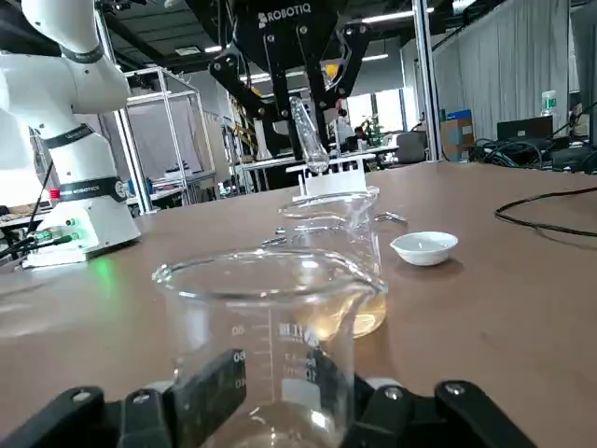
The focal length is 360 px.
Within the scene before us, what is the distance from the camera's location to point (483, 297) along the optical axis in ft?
0.976

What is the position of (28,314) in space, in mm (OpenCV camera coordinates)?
(-341, 111, 451)

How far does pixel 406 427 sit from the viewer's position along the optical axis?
96 mm

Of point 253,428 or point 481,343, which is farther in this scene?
point 481,343

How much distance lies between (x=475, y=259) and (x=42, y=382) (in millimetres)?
409

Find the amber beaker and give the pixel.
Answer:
(340, 272)

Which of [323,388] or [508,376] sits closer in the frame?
[323,388]

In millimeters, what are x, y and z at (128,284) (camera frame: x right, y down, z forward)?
(-242, 83, 507)

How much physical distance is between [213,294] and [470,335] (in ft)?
0.666

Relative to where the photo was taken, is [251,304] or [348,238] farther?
[348,238]

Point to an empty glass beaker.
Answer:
(271, 327)

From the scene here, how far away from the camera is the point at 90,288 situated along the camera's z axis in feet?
1.684

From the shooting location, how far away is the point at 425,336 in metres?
0.256

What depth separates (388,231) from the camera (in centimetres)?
54.0

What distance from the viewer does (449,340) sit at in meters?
0.247

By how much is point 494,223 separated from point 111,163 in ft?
2.402

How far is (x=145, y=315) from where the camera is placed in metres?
0.384

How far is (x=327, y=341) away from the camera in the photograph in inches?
4.63

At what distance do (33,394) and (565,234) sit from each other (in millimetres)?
532
